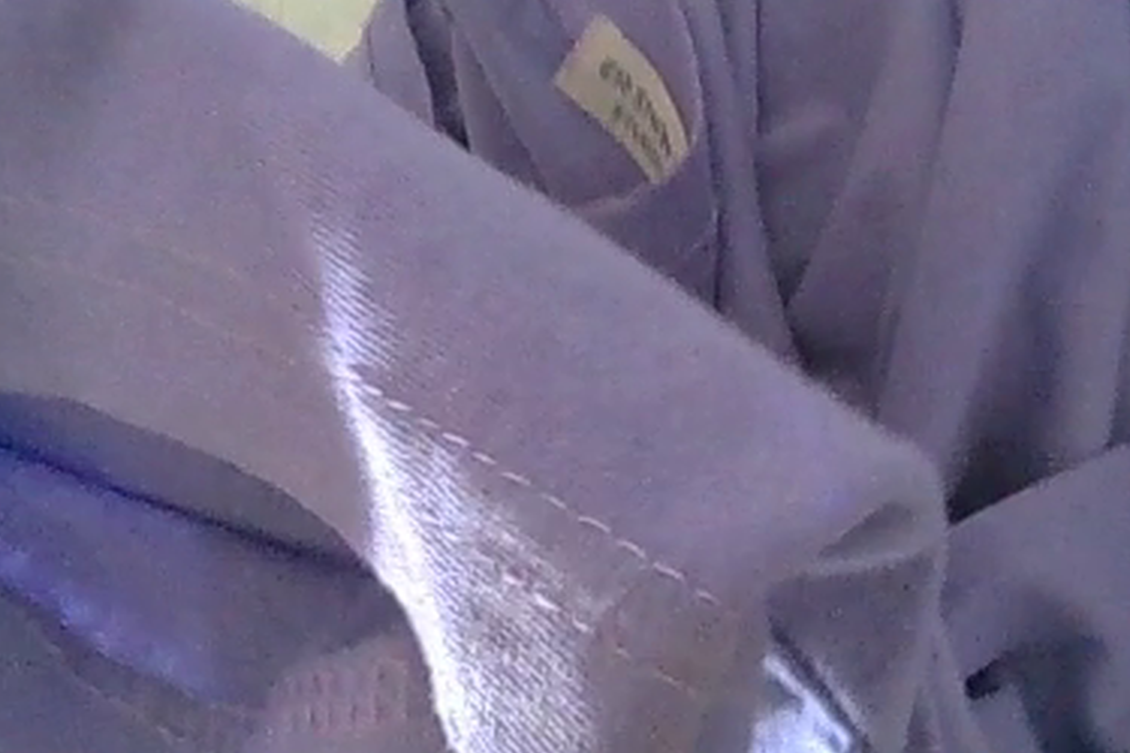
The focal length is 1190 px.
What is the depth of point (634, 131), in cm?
22.5
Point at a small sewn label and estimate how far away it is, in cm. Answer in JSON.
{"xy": [604, 76], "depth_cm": 22.3}
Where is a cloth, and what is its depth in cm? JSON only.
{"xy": [911, 347], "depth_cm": 18.4}
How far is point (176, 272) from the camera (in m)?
0.10
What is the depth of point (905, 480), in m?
0.09
